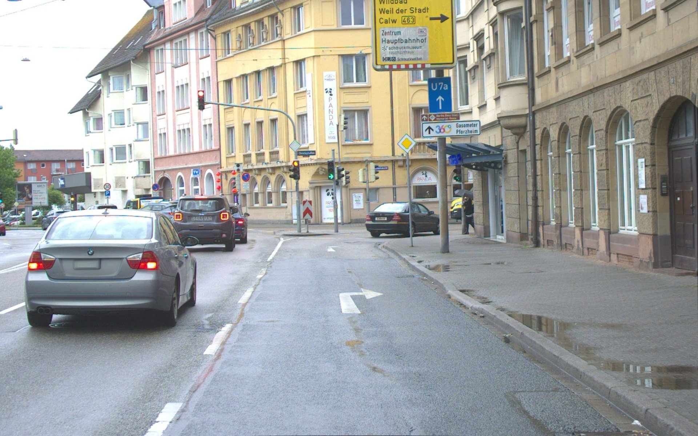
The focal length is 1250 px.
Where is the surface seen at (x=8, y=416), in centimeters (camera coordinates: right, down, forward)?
(-238, 142, 875)

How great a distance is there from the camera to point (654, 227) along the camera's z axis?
846 inches

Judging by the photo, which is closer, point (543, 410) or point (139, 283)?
point (543, 410)

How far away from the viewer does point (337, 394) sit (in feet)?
32.2

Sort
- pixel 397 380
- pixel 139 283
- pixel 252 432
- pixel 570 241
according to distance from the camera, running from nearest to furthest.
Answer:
pixel 252 432, pixel 397 380, pixel 139 283, pixel 570 241

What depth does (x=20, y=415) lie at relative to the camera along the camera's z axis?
345 inches

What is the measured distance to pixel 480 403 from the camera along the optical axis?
9.26m

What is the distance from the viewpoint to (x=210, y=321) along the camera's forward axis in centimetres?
1546

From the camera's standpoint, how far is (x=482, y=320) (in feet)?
50.9

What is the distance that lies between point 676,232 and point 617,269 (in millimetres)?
1768

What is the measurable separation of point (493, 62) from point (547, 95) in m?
10.6

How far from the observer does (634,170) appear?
23.7 meters

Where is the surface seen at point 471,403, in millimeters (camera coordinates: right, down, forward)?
(939, 1413, 9342)

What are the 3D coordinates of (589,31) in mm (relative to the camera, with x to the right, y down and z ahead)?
(5137, -3833, 26333)

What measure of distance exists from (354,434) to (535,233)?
2667 centimetres

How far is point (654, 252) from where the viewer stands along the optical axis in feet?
70.7

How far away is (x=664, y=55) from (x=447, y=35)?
1084 cm

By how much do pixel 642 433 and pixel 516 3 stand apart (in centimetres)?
2565

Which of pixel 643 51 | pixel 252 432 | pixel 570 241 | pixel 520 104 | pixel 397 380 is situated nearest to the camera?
pixel 252 432

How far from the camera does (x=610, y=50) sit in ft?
79.7

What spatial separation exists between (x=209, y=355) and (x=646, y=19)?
41.0 feet

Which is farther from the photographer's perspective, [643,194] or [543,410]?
[643,194]
